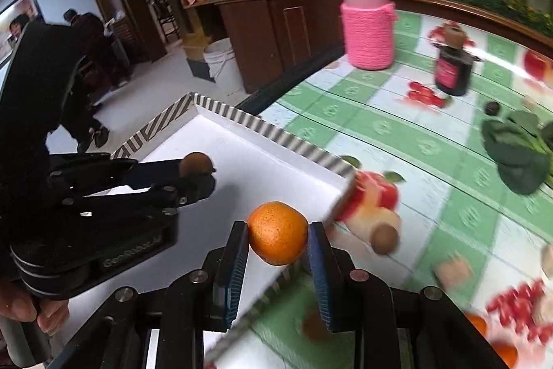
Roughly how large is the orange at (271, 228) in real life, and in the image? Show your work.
True span ≈ 3.2 cm
Edge pixels: (252, 212), (301, 252)
Span in pixels = √((301 − 252)² + (252 − 212)²) = 63 px
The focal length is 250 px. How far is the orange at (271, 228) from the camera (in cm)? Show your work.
Depth = focal length × true span / span in pixels = 250 × 3.2 / 63 = 12.7 cm
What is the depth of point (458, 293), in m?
0.132
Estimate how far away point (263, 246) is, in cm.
11.6
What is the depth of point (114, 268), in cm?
8.0
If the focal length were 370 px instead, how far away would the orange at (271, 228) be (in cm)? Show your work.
Depth = focal length × true span / span in pixels = 370 × 3.2 / 63 = 18.8 cm
